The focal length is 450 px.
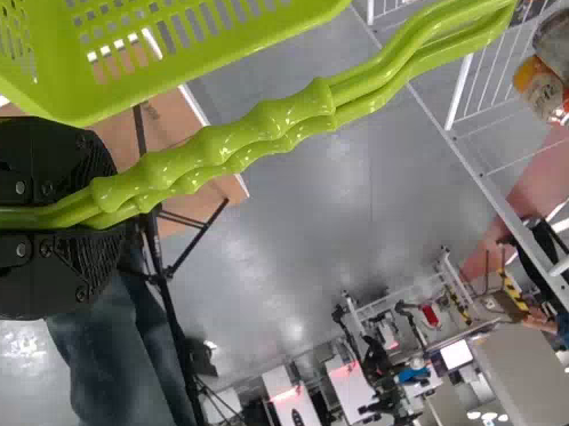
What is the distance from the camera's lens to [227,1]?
0.35 metres

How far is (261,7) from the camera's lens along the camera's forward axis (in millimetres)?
348

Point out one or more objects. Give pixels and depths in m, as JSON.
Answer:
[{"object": "handle", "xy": [277, 126], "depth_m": 0.150}]

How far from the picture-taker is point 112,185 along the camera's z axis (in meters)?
0.14

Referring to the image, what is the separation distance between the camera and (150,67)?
0.34 meters

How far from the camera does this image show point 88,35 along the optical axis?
1.165 feet

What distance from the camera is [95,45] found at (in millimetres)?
357

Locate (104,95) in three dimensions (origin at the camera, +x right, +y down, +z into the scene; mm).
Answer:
(-136, -89, 336)

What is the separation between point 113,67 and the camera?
0.35 m

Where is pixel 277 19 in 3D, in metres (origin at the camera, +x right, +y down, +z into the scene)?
(-0.006, -0.144, 0.334)

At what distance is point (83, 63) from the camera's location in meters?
0.35
